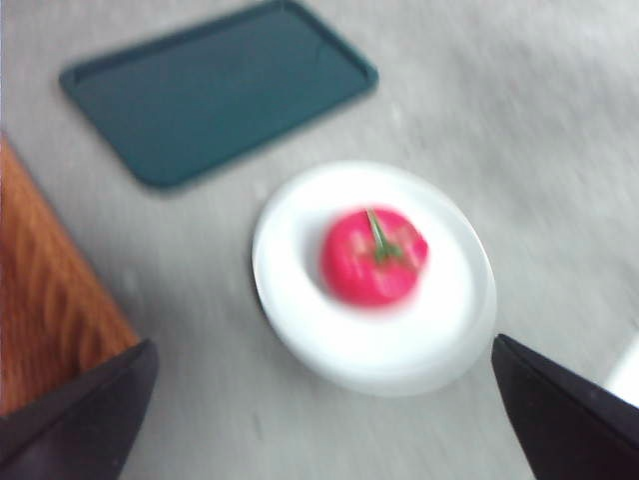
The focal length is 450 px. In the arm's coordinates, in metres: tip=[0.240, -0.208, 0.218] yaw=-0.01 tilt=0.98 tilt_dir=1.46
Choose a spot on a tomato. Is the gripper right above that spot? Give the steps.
Tomato: at (376, 256)
Going straight down, the gripper lands at: (285, 468)
Offset right in the picture ≈ 0.052 m
Offset up in the picture ≈ 0.121 m
Picture right, in the arm's axes = (cos(yaw), sin(yaw)) = (cos(-0.01), sin(-0.01)) = (1.000, -0.010)
Picture up, in the arm's axes = (-sin(yaw), cos(yaw)) = (0.010, 1.000)
Move = offset right × picture right + offset up × picture up = 0.052 × (1.000, -0.010) + 0.121 × (0.010, 1.000) = (0.053, 0.120) m
New position = tip + move = (0.240, -0.208) + (0.053, 0.120) = (0.293, -0.088) m
Distance to move = √(0.053² + 0.120²) = 0.131 m
Lined up (within 0.02 m)? 0.131 ≥ 0.02, so no
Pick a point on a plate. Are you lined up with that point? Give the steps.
Plate: at (301, 301)
Going straight down, the gripper lands at: (285, 468)
Offset right in the picture ≈ 0.005 m
Offset up in the picture ≈ 0.109 m
Picture right, in the arm's axes = (cos(yaw), sin(yaw)) = (cos(-0.01), sin(-0.01)) = (1.000, -0.010)
Picture up, in the arm's axes = (-sin(yaw), cos(yaw)) = (0.010, 1.000)
Move = offset right × picture right + offset up × picture up = 0.005 × (1.000, -0.010) + 0.109 × (0.010, 1.000) = (0.006, 0.109) m
New position = tip + move = (0.240, -0.208) + (0.006, 0.109) = (0.246, -0.099) m
Distance to move = √(0.006² + 0.109²) = 0.109 m
Lined up (within 0.02 m)? 0.109 ≥ 0.02, so no
